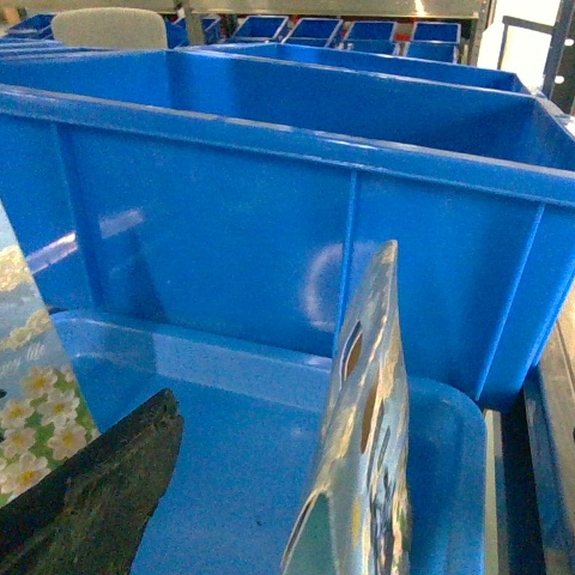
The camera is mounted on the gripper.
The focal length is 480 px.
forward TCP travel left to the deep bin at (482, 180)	16.2 centimeters
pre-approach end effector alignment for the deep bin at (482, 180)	6.1 centimeters right; 0.2 centimeters up
